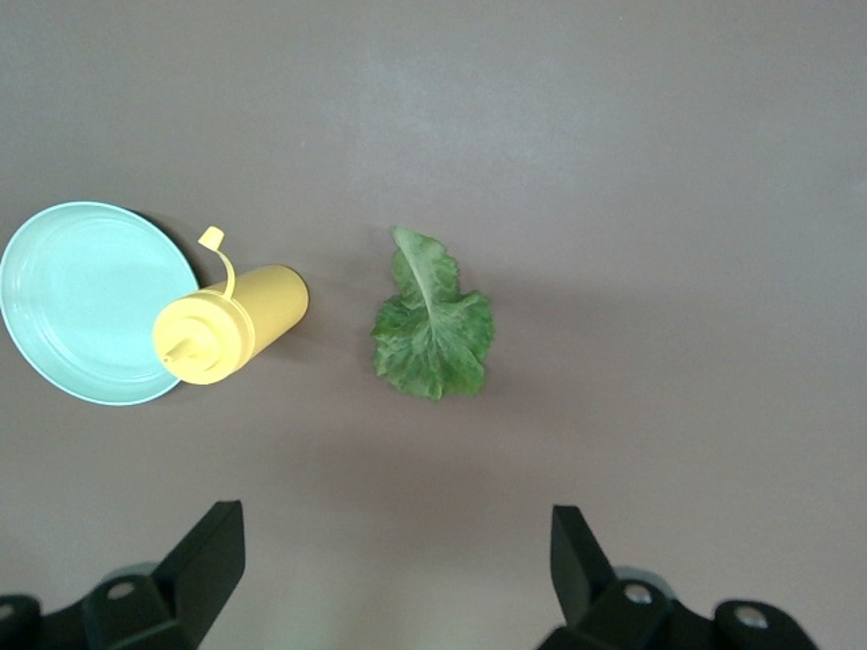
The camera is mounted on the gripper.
Input: Starting at the gripper's fingertips, how far do you go along each camera axis (x right, y down, z forward) to get to the smooth yellow squeeze bottle? Answer in meters as x, y, z.
Output: (-0.138, -0.057, 0.182)
Input: Give the leaf's coordinates in the camera frame, in meters, with axes x right, y down, z forward.
Output: (-0.005, 0.007, 0.498)
